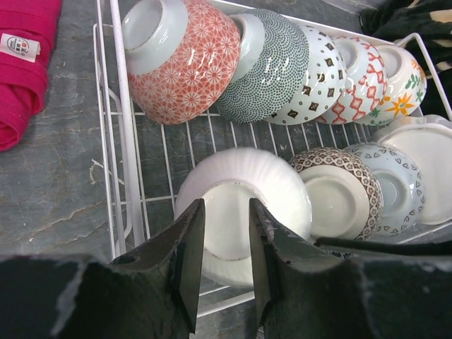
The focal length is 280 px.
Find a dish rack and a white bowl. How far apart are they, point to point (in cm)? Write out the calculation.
Dish rack: at (135, 199), depth ≈ 14.4 cm
White bowl: at (399, 176), depth ≈ 27.7 cm
Difference in the image plane ≈ 22.1 cm
Depth difference = 27.7 - 14.4 = 13.3 cm
Total distance = √(difference in the image plane² + depth difference²) = √(22.1² + 13.3²) = 25.8 cm
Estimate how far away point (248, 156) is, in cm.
20.8
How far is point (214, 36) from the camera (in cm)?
20.8
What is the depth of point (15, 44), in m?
0.238
